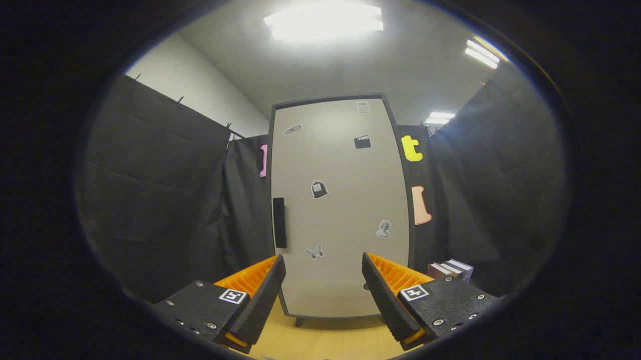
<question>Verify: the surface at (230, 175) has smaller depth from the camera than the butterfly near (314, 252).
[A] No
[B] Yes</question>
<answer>A</answer>
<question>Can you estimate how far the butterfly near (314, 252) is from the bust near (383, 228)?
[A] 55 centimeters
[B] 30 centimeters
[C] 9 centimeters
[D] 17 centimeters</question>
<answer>D</answer>
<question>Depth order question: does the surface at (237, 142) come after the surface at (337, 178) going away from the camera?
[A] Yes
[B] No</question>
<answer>A</answer>
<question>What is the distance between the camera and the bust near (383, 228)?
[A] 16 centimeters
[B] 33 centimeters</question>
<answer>B</answer>
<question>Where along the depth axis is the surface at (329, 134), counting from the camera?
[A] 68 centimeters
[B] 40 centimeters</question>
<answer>B</answer>
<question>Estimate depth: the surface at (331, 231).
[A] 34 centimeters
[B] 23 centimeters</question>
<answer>A</answer>
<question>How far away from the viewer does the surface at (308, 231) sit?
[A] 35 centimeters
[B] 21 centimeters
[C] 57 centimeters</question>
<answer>A</answer>
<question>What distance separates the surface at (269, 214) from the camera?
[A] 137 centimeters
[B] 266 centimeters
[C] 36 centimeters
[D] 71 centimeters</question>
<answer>C</answer>
